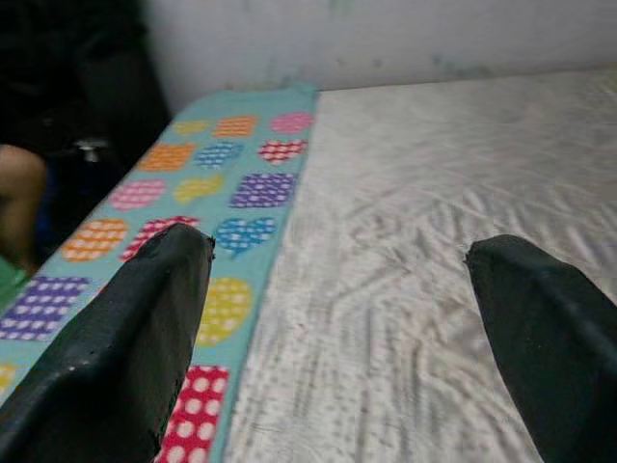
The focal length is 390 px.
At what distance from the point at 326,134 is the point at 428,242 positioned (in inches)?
18.72

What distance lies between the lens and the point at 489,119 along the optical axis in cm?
97.1

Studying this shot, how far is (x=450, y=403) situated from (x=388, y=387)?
2.83 inches

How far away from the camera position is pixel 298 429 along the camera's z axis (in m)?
0.455

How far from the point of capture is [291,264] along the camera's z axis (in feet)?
2.193

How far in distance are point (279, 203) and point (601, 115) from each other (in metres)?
0.772

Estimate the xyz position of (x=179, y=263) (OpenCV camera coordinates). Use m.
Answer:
(-0.025, 0.007, 0.077)

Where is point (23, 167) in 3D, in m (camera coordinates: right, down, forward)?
(-0.713, -0.156, 0.991)

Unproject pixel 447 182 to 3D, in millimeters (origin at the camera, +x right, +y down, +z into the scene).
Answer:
(278, -93, 785)

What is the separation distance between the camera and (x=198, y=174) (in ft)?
3.108

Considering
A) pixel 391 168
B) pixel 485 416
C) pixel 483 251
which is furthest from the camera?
pixel 391 168

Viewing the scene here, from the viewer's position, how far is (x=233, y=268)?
680 mm

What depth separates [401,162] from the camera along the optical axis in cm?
86.9

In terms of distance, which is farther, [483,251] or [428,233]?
[428,233]

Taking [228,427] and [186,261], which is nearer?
[186,261]

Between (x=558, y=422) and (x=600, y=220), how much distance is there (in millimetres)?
721

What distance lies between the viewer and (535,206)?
2.274 feet

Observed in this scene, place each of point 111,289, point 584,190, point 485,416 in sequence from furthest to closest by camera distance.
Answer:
1. point 584,190
2. point 485,416
3. point 111,289

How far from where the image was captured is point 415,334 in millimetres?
529

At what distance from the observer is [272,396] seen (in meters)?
0.491

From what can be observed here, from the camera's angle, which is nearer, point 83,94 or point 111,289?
point 111,289

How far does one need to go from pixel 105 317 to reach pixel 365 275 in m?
0.580
